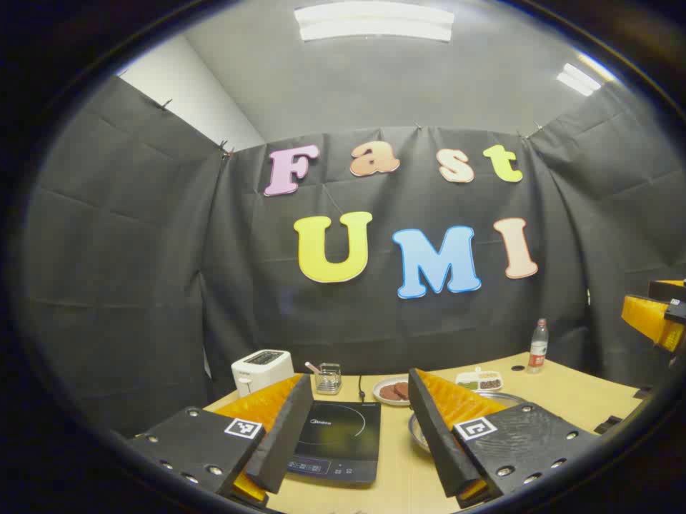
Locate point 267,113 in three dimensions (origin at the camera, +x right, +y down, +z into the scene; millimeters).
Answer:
(-1031, -2128, 2330)

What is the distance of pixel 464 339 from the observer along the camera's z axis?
0.843 meters

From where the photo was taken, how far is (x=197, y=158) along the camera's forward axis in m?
1.085

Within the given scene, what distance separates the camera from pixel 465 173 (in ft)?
3.358

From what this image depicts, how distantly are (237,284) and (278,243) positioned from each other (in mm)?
304

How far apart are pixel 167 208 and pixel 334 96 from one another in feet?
7.745

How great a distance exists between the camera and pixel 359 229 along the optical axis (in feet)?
3.342

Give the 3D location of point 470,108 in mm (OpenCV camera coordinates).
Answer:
(1497, -2085, 1893)

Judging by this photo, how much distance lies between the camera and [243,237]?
1.103 m

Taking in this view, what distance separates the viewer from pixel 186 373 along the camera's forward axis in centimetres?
72.8

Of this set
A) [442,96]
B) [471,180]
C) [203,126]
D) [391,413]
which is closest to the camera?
[391,413]

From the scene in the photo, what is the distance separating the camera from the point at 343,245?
1.020 meters

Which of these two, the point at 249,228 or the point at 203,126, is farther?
the point at 203,126

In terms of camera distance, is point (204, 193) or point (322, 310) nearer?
point (322, 310)

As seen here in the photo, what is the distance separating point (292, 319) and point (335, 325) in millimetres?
195

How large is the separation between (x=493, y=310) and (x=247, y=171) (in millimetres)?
1587

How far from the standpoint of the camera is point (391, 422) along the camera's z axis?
45.9 centimetres

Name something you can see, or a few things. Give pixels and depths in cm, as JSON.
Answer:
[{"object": "bottle", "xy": [538, 345], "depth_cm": 52.3}, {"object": "plate", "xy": [393, 390], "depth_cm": 64.7}]
